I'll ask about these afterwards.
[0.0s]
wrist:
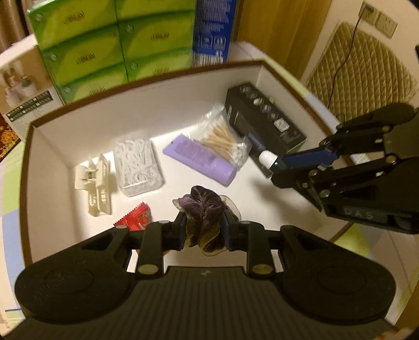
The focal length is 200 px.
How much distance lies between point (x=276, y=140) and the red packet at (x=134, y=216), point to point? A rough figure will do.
8 inches

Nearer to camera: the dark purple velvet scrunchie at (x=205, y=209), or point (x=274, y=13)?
the dark purple velvet scrunchie at (x=205, y=209)

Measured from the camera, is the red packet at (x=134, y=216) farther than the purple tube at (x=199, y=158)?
no

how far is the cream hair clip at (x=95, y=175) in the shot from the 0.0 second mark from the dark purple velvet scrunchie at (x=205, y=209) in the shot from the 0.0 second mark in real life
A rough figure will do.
6 inches

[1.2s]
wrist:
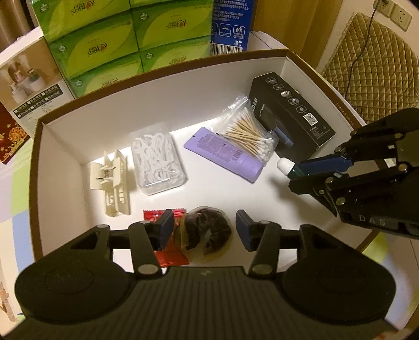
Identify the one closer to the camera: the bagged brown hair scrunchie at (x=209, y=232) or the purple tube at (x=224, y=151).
the bagged brown hair scrunchie

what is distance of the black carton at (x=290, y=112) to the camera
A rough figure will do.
8 inches

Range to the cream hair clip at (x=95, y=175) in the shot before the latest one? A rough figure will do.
9 inches

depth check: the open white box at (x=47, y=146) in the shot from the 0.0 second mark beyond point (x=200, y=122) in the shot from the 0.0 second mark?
no

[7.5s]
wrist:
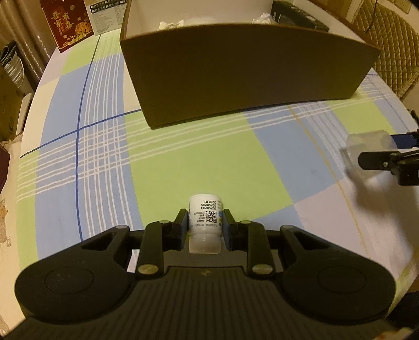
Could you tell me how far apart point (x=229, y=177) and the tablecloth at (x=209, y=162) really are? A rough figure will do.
1 inch

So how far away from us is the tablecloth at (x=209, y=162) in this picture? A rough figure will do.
8 inches

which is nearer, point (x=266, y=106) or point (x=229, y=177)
point (x=229, y=177)

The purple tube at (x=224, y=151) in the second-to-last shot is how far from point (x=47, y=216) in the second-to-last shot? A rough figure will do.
9 inches

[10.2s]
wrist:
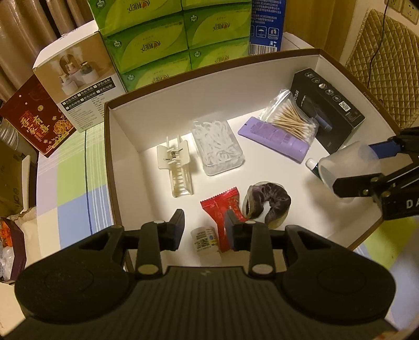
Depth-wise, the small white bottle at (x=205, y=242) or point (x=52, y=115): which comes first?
the small white bottle at (x=205, y=242)

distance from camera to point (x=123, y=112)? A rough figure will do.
9 inches

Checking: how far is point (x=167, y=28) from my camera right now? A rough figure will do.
10 inches

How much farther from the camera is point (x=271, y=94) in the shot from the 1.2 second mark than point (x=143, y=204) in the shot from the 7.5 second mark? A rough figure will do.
2 inches

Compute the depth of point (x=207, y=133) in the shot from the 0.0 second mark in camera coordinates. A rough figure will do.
12 inches

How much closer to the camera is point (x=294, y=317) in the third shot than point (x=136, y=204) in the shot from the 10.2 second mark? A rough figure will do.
7 inches

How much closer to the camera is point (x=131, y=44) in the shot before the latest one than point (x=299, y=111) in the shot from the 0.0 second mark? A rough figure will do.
4 inches

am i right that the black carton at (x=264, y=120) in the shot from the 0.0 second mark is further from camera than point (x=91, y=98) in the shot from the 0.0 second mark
yes

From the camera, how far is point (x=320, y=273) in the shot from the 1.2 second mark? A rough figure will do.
2 inches

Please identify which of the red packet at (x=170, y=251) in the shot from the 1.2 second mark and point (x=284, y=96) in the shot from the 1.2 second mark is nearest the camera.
the red packet at (x=170, y=251) in the shot from the 1.2 second mark

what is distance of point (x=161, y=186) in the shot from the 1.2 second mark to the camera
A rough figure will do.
9 inches

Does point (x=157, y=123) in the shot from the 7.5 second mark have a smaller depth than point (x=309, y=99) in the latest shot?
yes

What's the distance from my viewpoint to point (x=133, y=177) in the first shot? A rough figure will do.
10 inches

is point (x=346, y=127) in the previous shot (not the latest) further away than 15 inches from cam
no

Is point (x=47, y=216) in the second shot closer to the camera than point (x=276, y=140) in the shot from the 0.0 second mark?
yes

